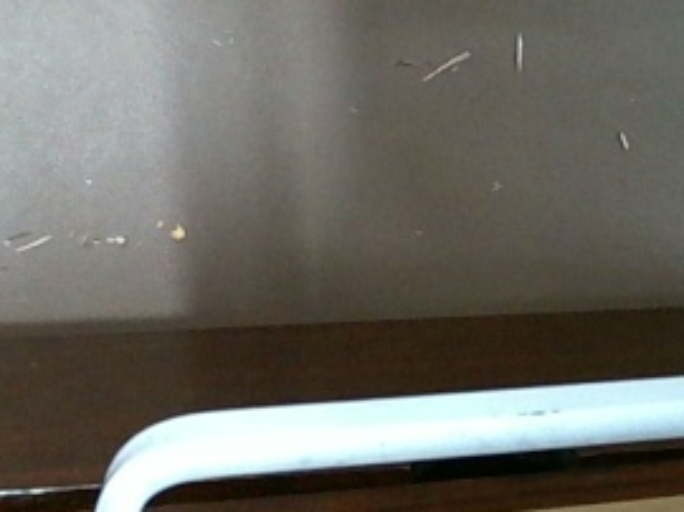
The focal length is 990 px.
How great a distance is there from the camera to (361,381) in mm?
273

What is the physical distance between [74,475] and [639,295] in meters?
0.203

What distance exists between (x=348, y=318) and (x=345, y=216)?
0.035 m

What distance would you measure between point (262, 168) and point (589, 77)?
4.33 inches

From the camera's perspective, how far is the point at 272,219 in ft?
1.046

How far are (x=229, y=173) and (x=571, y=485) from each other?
0.505 ft

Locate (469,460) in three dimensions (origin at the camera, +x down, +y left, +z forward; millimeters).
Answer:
(46, -29, 220)

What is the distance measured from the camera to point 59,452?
23.6 centimetres

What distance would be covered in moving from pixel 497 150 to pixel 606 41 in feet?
0.163

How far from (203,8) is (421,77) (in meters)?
0.070

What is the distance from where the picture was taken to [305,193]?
31.8cm

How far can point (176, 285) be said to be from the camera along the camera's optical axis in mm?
321

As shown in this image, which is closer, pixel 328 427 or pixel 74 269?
pixel 328 427

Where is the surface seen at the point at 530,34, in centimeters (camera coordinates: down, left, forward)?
(-7.1, -6.0, 31.2)

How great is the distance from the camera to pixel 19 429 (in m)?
0.250

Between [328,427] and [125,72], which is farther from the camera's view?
[125,72]

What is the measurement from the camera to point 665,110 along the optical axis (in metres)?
0.323

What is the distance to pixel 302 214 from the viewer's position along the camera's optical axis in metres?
0.319

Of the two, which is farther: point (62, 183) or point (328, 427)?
point (62, 183)

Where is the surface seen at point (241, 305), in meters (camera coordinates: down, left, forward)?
(0.016, 0.032, 0.325)

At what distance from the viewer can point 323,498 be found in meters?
0.209
